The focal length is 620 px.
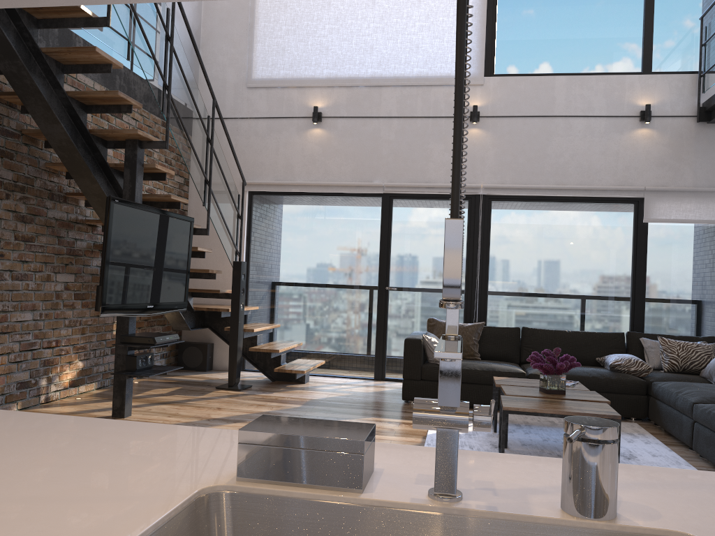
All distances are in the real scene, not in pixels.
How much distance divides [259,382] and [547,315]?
307 cm

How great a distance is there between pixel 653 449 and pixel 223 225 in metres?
3.92

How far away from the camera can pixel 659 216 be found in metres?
6.24

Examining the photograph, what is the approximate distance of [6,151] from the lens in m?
4.29

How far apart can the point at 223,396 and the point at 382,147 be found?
10.3 feet

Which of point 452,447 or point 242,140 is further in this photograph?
point 242,140

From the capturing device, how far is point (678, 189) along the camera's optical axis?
20.3ft

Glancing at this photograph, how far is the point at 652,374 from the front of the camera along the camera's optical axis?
17.4 ft

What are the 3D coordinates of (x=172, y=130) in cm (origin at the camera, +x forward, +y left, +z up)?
(463, 138, 110)

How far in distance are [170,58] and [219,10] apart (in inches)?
119

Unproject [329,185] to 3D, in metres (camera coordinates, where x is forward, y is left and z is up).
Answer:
(6.80, 0.31, 1.01)

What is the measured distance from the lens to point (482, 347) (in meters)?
6.00

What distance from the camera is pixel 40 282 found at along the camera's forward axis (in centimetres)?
468

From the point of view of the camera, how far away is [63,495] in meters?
0.87

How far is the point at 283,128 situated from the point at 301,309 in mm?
2044

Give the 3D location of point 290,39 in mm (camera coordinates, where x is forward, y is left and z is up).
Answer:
(6936, 747, 2668)

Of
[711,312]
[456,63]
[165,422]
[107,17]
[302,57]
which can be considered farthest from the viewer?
[302,57]

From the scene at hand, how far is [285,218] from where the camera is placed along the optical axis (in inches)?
275

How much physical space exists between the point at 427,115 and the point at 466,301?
2050 mm

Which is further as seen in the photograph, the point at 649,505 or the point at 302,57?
the point at 302,57

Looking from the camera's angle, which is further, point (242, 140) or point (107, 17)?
point (242, 140)

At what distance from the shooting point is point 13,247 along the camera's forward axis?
14.4 ft

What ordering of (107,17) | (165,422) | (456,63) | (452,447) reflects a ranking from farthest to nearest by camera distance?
(165,422) → (107,17) → (452,447) → (456,63)
